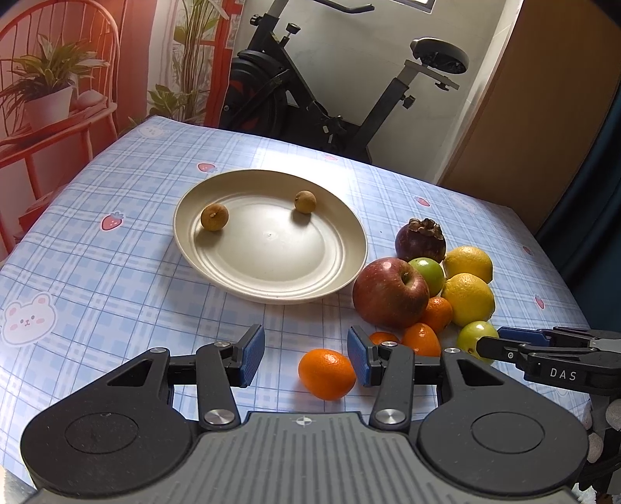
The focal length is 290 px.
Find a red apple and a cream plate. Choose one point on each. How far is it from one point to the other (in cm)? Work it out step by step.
Red apple: pixel (391, 293), depth ~ 21.9 cm
Cream plate: pixel (274, 254), depth ~ 28.6 cm
Gap across the image ~ 10.2 cm
Depth gap = 28.6 - 21.9 = 6.7 cm
Distance = sqrt(gap across the image**2 + depth gap**2) = sqrt(10.2**2 + 6.7**2) = 12.2 cm
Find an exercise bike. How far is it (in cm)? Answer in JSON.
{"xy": [264, 72], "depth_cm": 96.6}
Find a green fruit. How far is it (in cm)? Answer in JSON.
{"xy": [432, 271], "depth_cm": 27.0}
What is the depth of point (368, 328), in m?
0.255
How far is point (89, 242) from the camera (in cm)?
23.6
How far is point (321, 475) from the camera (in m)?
0.044
